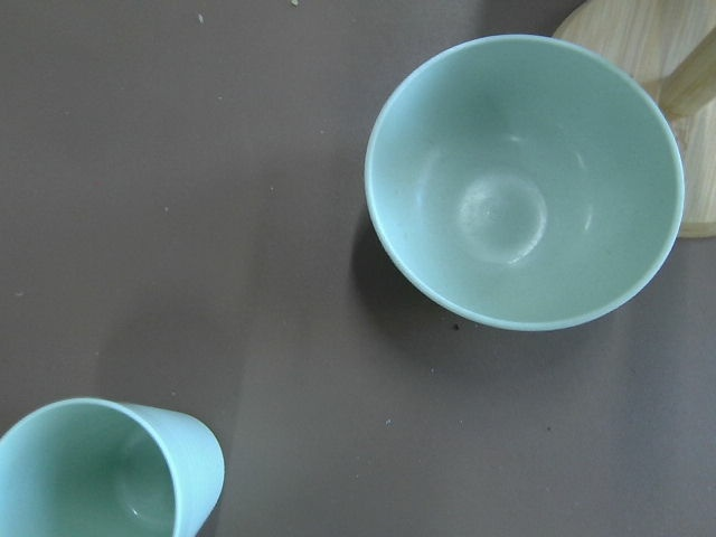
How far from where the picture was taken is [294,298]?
27.4 cm

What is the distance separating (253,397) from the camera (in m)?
0.265

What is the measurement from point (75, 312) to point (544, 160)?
261 mm

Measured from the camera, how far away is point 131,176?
292 mm

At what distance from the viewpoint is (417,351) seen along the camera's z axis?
0.266 meters

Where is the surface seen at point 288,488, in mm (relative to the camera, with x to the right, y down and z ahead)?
(-35, 109, 255)

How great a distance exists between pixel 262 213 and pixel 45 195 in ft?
0.410

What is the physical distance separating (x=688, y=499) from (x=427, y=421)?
0.128m

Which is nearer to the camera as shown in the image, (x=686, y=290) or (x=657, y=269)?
(x=657, y=269)

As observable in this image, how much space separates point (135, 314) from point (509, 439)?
20.3 cm

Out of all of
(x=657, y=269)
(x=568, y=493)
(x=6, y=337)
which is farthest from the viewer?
(x=6, y=337)

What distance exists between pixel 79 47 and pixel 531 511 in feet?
1.179

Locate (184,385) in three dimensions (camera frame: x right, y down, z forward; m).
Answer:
(-0.091, 0.061, 0.268)

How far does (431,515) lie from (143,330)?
0.174m

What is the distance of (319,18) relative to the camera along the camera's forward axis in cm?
30.7

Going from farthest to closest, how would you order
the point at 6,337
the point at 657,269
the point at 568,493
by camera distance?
1. the point at 6,337
2. the point at 568,493
3. the point at 657,269

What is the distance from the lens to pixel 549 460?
0.252m

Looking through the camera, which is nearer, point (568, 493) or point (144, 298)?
point (568, 493)

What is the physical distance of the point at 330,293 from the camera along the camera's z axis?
274mm

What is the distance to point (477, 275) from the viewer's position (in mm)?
260

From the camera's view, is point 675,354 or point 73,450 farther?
point 675,354

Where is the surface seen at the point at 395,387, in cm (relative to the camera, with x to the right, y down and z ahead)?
(1.8, 6.1, 26.3)

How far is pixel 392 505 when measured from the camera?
25.1 centimetres
